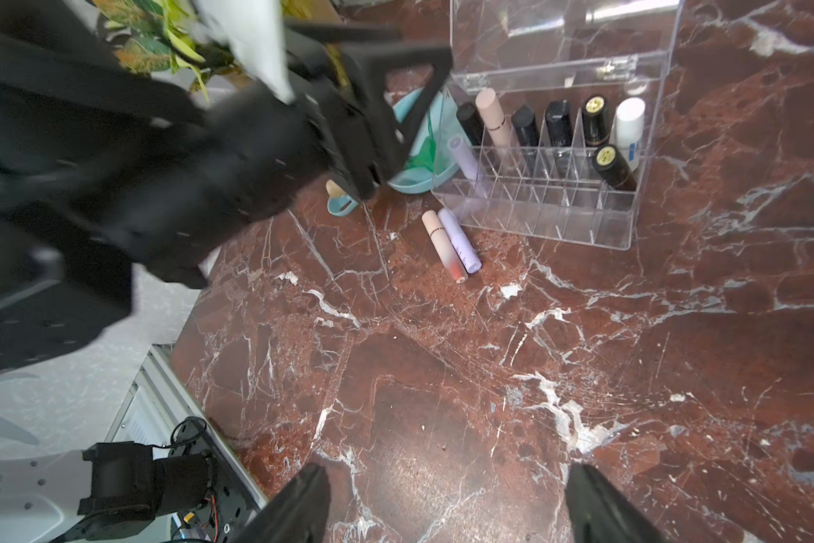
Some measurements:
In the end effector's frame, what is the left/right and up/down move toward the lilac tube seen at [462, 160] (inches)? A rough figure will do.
1 inch right, then 2 inches up
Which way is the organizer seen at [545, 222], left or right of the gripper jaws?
Right
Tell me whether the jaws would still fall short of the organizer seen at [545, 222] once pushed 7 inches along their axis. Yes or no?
Yes
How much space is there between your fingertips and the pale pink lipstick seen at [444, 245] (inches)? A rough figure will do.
11 inches
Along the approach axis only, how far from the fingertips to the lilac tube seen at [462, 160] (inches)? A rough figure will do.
11 inches
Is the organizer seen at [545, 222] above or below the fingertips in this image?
Above
